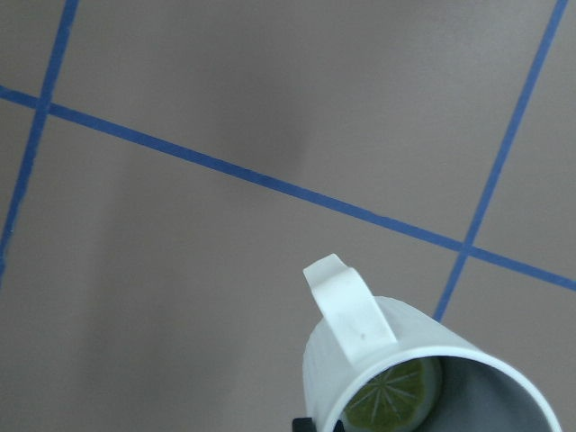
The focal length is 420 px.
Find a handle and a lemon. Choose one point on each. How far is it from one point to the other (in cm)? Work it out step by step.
Handle: at (351, 310), depth ≈ 15.3 cm
Lemon: at (397, 400), depth ≈ 21.7 cm
Gap across the image ≈ 6.9 cm
Depth gap = 21.7 − 15.3 = 6.4 cm
Straight-line distance = √(gap across the image² + depth gap²) = √(6.9² + 6.4²) = 9.4 cm
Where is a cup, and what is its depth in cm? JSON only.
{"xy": [366, 333], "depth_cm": 14.5}
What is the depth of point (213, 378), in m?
0.399
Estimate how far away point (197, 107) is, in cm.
35.9
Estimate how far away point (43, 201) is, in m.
0.360
